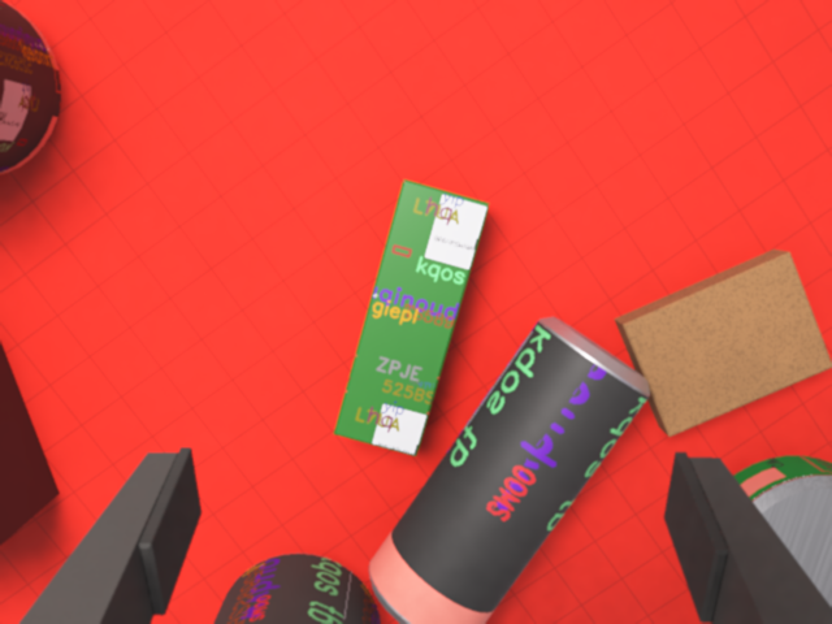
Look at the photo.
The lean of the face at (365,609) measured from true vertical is 0°.
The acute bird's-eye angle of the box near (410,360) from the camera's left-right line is 74°.
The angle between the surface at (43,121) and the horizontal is 90°.
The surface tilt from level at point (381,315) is 0°.
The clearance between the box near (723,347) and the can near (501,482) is 0.003 m.
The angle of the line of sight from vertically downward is 8°.
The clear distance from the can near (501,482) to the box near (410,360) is 0.012 m.
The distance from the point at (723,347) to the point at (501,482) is 0.112 m.
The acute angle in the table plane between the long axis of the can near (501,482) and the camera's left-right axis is 56°.
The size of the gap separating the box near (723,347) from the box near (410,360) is 0.069 m.
